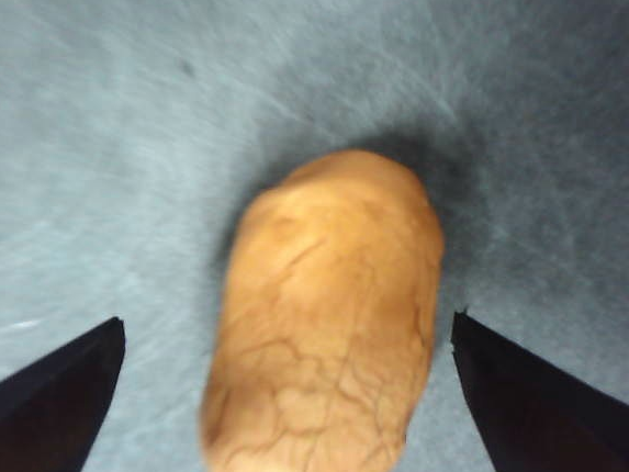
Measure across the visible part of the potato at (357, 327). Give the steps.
Physical size ≈ 4.6 cm
Endpoints: (223, 302), (434, 342)
Apparent size = √((434 − 223)² + (342 − 302)²) = 215 px
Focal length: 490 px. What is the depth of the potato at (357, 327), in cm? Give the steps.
Depth = focal length × physical size / apparent size = 490 × 4.6 / 215 = 10.5 cm
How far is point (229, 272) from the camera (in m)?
0.110
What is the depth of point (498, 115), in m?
0.136
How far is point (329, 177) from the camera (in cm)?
10.7
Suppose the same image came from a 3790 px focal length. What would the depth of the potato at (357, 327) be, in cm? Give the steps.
Depth = focal length × physical size / apparent size = 3790 × 4.6 / 215 = 81.1 cm
